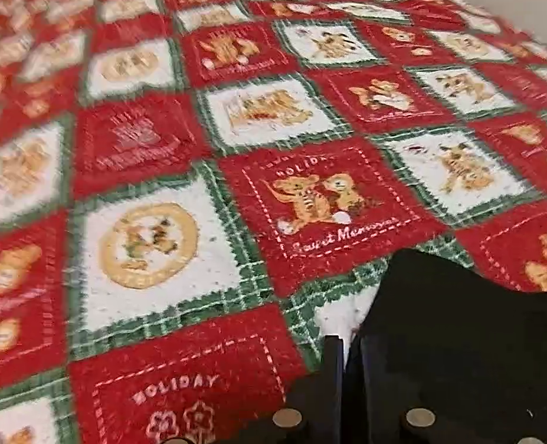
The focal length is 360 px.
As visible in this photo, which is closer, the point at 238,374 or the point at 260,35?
the point at 238,374

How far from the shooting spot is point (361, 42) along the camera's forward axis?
0.334m

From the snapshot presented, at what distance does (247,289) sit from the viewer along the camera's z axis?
6.02 inches

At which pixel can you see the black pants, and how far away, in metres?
[491, 335], 0.125 metres

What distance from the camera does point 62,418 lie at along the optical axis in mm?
119

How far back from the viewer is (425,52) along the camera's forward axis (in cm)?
33.5

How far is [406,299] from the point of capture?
142 mm

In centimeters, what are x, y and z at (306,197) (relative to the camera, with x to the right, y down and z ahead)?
(1.7, -1.3, 19.0)

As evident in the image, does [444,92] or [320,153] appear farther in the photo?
[444,92]

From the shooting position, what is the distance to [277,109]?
0.249 metres

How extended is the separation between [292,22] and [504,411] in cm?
38.7

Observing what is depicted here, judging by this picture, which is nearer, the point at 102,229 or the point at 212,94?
the point at 102,229

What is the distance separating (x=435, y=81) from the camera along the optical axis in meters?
0.296

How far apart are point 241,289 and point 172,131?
0.132m

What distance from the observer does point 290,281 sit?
0.503 feet

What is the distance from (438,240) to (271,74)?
0.634 feet

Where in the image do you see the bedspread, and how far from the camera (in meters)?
(166,246), 0.172 meters

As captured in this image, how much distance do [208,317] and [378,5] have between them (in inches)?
18.07

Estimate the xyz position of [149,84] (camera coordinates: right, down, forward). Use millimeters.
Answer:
(-104, -111, 270)
